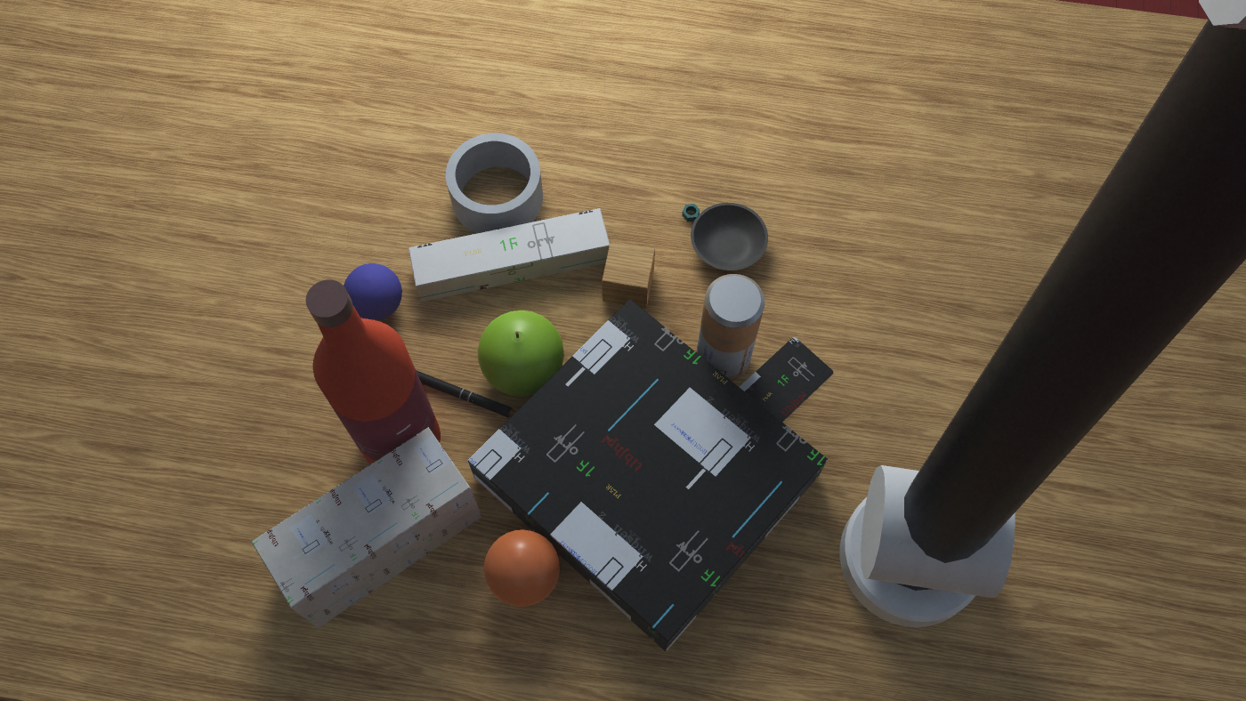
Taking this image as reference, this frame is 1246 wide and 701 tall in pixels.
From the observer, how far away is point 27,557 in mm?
1045

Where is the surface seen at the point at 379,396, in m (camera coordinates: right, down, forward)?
(-0.193, 0.036, 0.907)

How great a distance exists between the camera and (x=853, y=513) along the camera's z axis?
1031 millimetres

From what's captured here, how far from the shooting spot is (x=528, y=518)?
1.02m

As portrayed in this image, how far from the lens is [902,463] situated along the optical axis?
108.4cm

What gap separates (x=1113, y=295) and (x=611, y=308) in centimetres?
63.4

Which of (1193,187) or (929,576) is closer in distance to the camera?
(1193,187)

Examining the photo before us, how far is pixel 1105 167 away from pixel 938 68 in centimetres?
20.9

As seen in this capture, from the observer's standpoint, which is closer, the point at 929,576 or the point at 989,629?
the point at 929,576

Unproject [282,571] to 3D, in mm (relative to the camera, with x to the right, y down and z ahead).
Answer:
(-282, 183, 946)

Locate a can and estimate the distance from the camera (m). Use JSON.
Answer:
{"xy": [731, 324], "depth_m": 0.996}

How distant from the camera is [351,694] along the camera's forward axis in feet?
3.27

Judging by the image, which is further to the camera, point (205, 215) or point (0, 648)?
point (205, 215)

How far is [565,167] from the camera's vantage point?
1.22m

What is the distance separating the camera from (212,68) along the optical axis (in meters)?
1.26

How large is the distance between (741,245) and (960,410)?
17.23 inches

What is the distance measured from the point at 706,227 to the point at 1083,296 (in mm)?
618

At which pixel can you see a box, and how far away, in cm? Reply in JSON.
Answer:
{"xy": [509, 254], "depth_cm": 113.2}

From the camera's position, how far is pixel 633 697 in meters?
1.00
